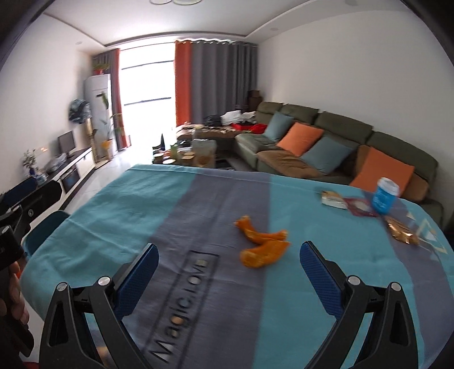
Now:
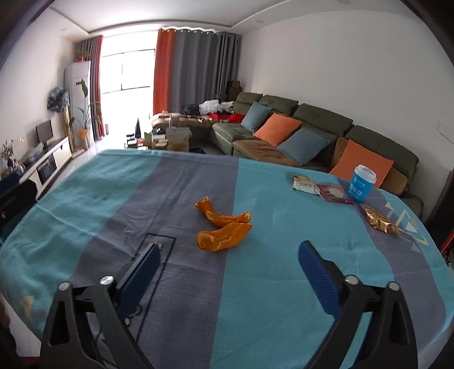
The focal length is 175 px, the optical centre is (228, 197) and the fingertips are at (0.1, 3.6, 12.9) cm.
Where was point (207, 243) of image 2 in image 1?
[250, 261]
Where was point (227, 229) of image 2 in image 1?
[266, 247]
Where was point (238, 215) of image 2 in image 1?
[275, 232]
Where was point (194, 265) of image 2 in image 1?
[238, 281]
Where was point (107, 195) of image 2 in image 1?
[144, 213]
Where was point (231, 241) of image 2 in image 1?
[270, 258]
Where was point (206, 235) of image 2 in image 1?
[249, 252]
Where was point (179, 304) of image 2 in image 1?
[225, 316]
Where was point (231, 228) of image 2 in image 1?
[269, 246]
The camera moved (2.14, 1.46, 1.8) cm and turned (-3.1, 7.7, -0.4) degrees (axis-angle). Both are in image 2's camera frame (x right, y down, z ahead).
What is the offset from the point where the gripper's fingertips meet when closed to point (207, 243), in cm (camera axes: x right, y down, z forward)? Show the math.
Match in image 1: (250, 261)
Lens distortion: too large to triangulate
Depth ≈ 18.8 cm
Right of the camera ≈ -2.4 cm
Down from the camera ≈ 5.1 cm
Offset = (right, down, depth) - fingertips = (-2.4, 5.1, 18.8) - (0.1, 3.6, 12.9) = (-2.5, 1.5, 5.9) cm
Between the fingers? no
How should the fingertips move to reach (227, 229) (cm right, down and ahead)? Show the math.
Match in image 1: (266, 247)
Lens distortion: too large to triangulate
Depth ≈ 20.7 cm
Right of the camera = (x - centre x) × depth / focal length = (227 - 228) × 20.7 / 175 = -0.1 cm
Down from the camera = (y - centre y) × depth / focal length = (229 - 197) × 20.7 / 175 = 3.8 cm
Offset = (right, down, depth) - fingertips = (-0.1, 3.8, 20.7) - (0.1, 3.6, 12.9) = (-0.2, 0.2, 7.8) cm
Between the fingers? no
